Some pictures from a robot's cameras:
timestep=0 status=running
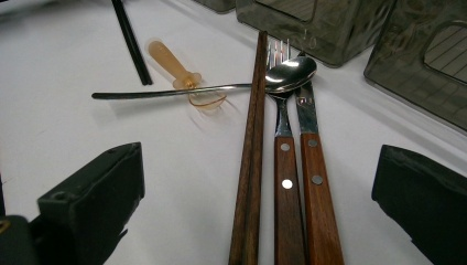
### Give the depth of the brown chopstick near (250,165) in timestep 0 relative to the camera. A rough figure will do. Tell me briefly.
0.15 metres, roughly.

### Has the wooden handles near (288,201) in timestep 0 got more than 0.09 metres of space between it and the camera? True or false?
true

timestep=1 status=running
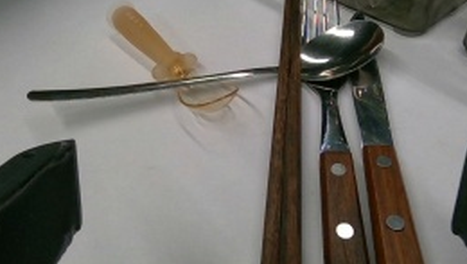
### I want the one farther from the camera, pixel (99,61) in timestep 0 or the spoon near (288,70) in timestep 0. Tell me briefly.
Pixel (99,61) in timestep 0, it's more distant.

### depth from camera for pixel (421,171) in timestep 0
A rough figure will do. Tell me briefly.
Somewhere near 0.07 metres.

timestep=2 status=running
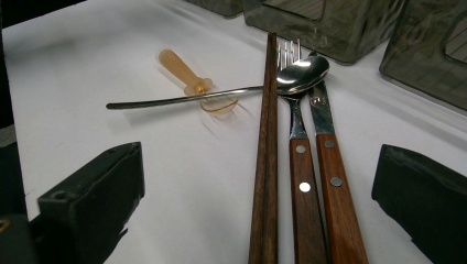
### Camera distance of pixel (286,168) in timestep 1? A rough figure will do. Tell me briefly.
It's roughly 0.16 metres from the lens.

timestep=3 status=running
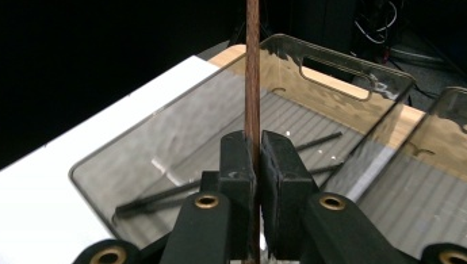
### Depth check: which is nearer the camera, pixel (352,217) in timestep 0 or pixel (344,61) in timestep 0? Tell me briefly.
pixel (352,217) in timestep 0

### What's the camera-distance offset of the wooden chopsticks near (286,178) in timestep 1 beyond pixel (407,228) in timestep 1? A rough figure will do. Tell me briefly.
The wooden chopsticks near (286,178) in timestep 1 sits 0.02 metres further back.

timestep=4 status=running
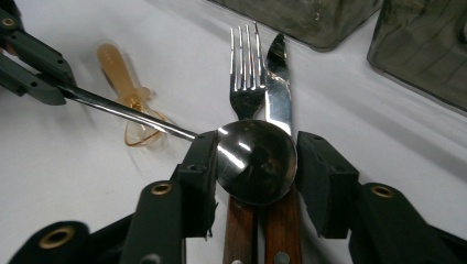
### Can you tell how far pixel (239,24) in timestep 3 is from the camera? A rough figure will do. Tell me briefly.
Estimated at 1.34 metres.

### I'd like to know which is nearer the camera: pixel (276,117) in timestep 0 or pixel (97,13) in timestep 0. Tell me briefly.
Pixel (276,117) in timestep 0, it seems.

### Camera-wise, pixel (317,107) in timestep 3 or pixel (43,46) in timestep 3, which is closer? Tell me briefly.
pixel (317,107) in timestep 3

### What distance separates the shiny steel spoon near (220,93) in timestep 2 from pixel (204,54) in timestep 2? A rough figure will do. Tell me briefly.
roughly 0.08 metres

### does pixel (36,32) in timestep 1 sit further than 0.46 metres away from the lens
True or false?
false

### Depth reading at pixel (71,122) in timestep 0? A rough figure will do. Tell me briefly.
I'd say 0.20 metres.

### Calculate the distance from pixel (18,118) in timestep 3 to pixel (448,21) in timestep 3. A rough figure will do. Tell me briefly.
About 1.58 metres.

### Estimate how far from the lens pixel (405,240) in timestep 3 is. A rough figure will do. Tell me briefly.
Close to 0.23 metres.

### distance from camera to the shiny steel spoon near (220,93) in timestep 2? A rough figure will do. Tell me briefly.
Roughly 0.20 metres from the viewpoint.

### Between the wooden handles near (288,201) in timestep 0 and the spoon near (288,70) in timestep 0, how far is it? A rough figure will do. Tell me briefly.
Roughly 0.11 metres.

